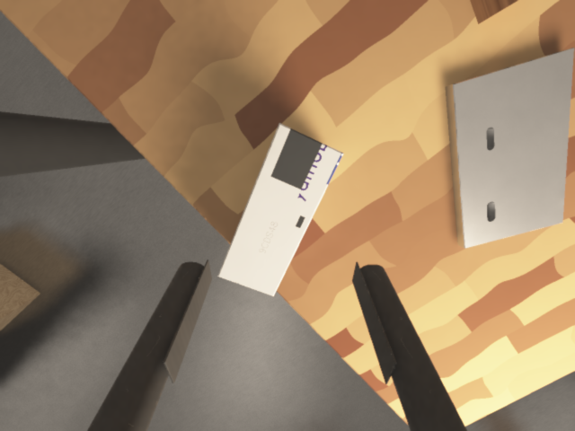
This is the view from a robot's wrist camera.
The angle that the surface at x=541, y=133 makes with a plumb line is 90°.
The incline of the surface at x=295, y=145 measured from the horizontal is 0°.
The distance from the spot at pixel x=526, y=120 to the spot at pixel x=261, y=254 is 21.2 centimeters.
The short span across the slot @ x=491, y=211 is 0.7 centimeters.
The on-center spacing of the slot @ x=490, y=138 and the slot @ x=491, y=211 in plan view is 5.8 centimeters.
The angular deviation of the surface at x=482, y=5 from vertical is 0°.
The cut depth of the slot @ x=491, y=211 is 0.6 centimeters.
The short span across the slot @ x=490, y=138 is 0.5 centimeters.
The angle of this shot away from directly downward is 17°.
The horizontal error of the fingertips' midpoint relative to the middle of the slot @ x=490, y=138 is 16.3 centimeters.
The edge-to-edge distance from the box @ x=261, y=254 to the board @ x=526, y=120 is 9.2 centimeters.
